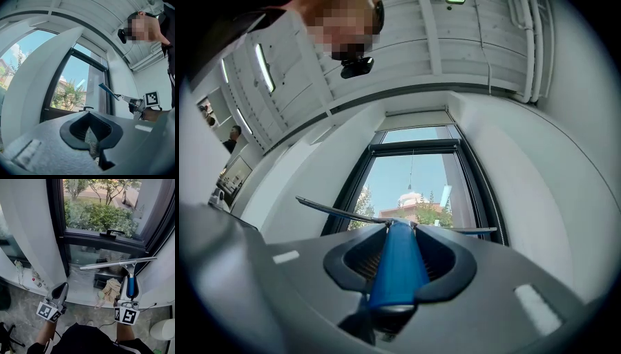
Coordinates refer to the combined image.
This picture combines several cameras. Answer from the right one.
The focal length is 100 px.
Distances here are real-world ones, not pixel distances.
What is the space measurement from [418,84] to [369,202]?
1.392 metres

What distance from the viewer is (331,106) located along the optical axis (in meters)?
1.308

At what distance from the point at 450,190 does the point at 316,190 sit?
0.712 m

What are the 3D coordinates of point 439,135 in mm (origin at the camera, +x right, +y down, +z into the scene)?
(339, -354, 894)

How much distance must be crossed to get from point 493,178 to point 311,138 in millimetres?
1798

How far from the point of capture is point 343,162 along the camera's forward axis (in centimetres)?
57.8

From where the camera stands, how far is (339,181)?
0.536m

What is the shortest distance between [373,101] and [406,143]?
0.981 meters

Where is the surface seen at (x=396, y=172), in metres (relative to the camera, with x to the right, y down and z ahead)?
(-0.043, -0.009, 0.770)

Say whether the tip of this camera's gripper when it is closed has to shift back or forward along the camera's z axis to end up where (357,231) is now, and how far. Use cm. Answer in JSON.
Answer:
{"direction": "back", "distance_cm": 2.8}

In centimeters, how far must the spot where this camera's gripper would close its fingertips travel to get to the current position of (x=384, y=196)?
56.2

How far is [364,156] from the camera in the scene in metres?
0.779

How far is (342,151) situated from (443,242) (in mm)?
660

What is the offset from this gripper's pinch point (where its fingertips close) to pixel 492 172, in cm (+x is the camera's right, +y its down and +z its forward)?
(39.5, -6.1, 26.0)

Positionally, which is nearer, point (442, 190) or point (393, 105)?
point (442, 190)

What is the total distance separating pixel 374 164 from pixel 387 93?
106.0cm

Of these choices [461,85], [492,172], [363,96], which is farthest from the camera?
[363,96]

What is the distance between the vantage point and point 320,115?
1481 mm

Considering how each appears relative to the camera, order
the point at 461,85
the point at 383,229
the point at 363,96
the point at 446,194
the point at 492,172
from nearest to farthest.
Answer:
the point at 383,229, the point at 492,172, the point at 446,194, the point at 461,85, the point at 363,96

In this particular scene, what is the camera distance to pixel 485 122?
1.260 ft

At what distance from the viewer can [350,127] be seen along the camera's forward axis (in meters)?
0.619

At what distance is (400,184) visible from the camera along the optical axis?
2.261ft

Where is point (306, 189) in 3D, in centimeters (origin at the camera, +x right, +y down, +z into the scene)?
(-41.0, 6.8, 34.8)

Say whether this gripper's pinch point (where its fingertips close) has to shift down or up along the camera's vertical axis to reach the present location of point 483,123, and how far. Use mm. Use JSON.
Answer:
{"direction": "up", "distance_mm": 295}

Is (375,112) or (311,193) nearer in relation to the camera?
(311,193)

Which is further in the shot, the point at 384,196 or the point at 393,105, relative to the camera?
the point at 393,105

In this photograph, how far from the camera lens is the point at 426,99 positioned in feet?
3.541
